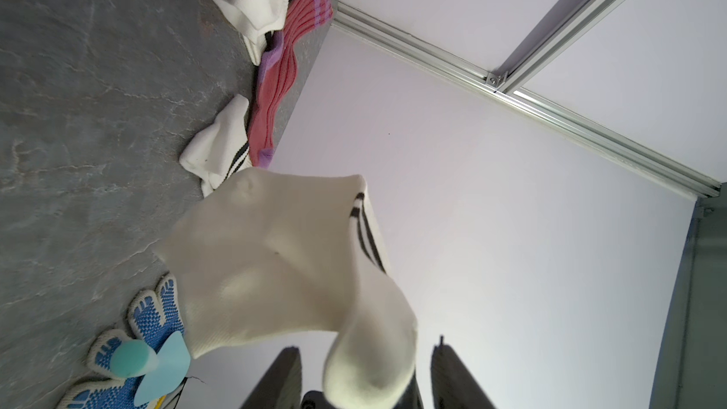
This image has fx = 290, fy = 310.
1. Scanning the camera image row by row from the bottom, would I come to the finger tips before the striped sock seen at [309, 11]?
yes
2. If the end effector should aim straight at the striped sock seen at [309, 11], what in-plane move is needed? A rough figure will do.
left by 0.06 m; up by 0.12 m
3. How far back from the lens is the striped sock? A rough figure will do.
~0.37 m
